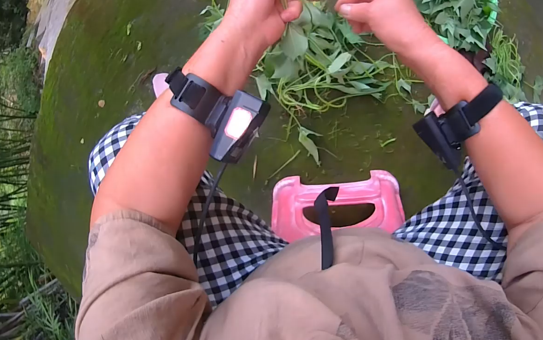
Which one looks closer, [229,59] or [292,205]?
[229,59]

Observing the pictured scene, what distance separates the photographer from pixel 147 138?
250 millimetres

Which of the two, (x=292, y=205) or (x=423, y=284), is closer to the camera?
(x=423, y=284)

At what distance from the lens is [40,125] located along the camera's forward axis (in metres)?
0.98

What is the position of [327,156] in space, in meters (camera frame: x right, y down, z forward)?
(0.151, -0.035, 0.767)

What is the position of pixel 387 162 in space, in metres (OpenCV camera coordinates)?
(0.319, -0.019, 0.743)

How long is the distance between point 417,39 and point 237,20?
0.18 metres

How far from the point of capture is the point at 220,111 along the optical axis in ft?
0.88

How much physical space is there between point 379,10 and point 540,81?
765mm

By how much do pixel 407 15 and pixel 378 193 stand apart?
1.583 feet

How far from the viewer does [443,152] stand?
11.06 inches

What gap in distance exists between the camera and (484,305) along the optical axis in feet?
0.55

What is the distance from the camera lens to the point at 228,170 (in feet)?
2.79

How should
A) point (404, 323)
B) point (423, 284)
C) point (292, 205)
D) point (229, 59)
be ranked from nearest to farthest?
point (404, 323) < point (423, 284) < point (229, 59) < point (292, 205)

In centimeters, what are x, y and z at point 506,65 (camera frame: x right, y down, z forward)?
(64.1, -27.6, 54.8)

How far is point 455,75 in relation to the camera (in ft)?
0.72

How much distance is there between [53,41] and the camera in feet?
4.63

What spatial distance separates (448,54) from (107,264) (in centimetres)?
36.1

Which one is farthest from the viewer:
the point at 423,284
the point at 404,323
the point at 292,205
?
the point at 292,205

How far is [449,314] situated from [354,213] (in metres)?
0.64

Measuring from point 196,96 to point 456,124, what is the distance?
10.12 inches

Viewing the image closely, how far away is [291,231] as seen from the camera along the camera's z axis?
600 millimetres
